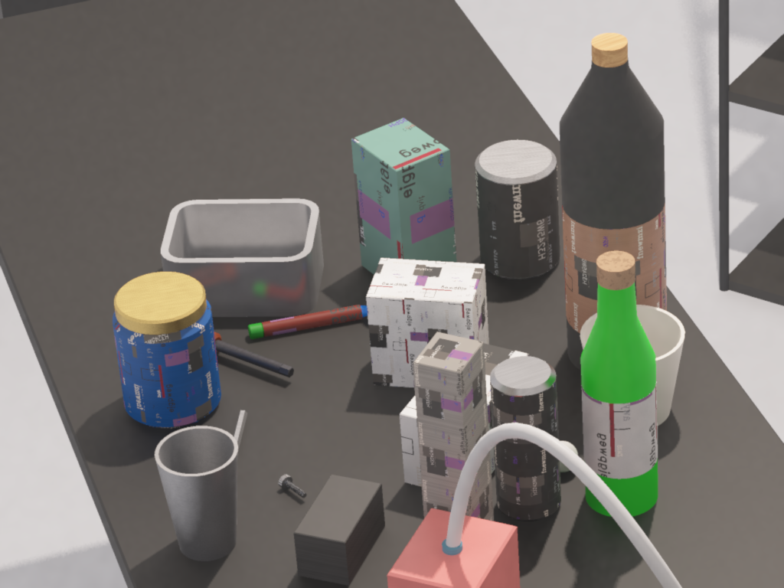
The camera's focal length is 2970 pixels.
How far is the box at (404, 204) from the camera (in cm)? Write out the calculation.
Real span ≈ 12.7 cm
Endpoints: (398, 120), (409, 259)
Span in pixels = √((409 - 398)² + (259 - 120)²) = 139 px
Depth = focal length × real span / span in pixels = 2970 × 12.7 / 139 = 271.4 cm
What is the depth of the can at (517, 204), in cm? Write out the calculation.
Real span ≈ 12.7 cm
Endpoints: (514, 140), (522, 279)
Span in pixels = √((522 - 514)² + (279 - 140)²) = 139 px
Depth = focal length × real span / span in pixels = 2970 × 12.7 / 139 = 271.4 cm
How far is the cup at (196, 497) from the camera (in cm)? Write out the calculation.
Real span ≈ 10.8 cm
Endpoints: (196, 426), (196, 560)
Span in pixels = 560 - 426 = 134 px
Depth = focal length × real span / span in pixels = 2970 × 10.8 / 134 = 239.4 cm
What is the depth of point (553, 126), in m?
4.652
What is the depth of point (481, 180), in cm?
268.3
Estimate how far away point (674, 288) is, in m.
4.257
